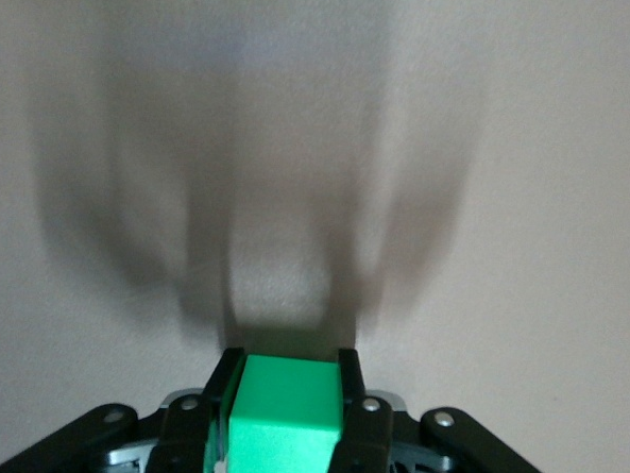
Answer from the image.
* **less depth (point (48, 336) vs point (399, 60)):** Point (399, 60)
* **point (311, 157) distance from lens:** 13.6 centimetres
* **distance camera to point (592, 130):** 13.6 centimetres
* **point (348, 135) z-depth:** 13.4 centimetres
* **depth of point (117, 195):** 13.7 centimetres
